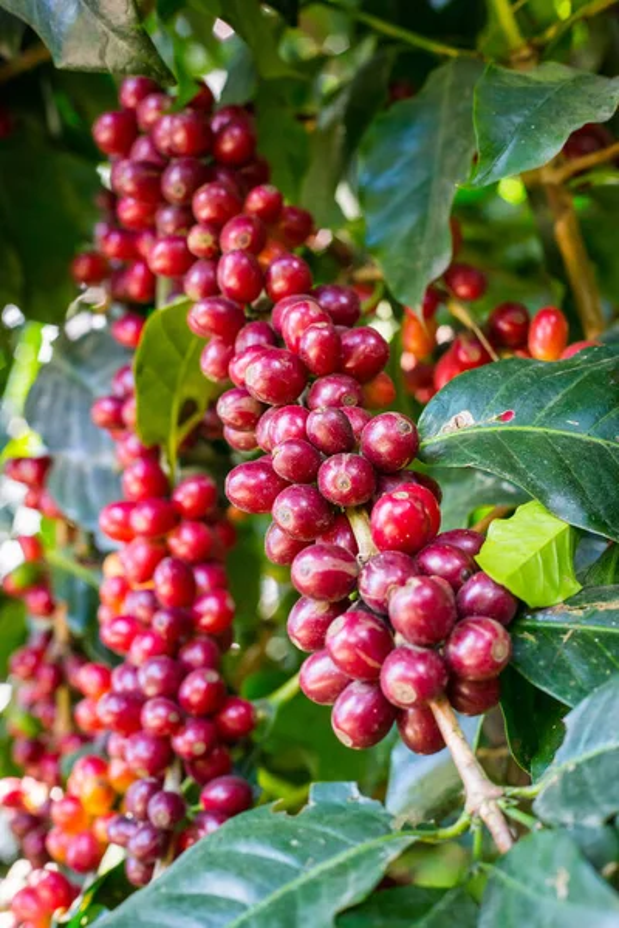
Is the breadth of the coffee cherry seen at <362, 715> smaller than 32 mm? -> Yes.
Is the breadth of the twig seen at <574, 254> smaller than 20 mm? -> Yes.
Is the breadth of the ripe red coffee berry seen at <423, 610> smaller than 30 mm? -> Yes.
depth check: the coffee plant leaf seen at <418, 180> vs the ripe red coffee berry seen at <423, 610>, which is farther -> The coffee plant leaf.
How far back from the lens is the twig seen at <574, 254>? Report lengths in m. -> Around 0.474 m.
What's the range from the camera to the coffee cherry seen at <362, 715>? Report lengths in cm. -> Around 30.1 cm.
